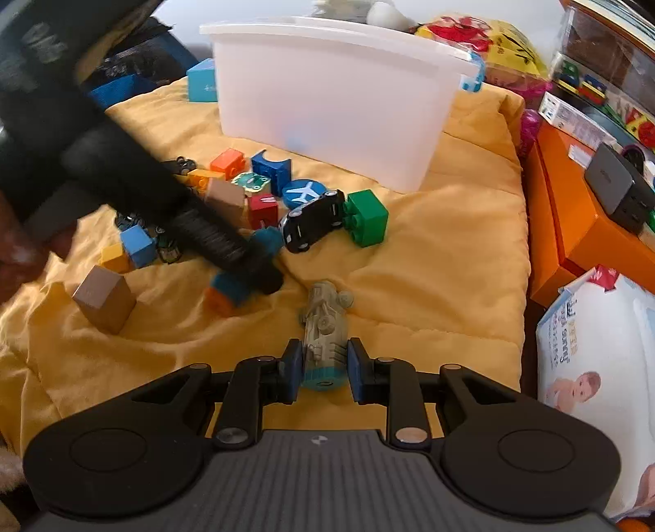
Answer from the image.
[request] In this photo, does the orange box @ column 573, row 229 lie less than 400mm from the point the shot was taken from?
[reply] yes
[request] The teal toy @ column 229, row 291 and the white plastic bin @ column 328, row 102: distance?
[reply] 180mm
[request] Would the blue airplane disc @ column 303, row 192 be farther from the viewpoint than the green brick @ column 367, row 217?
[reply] yes
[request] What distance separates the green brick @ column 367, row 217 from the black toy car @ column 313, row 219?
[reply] 37mm
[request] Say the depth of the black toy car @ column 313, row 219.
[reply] 212mm
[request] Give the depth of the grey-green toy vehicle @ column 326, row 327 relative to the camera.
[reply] 141mm
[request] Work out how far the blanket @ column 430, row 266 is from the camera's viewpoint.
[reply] 208mm
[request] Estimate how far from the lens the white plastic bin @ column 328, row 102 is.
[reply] 232mm
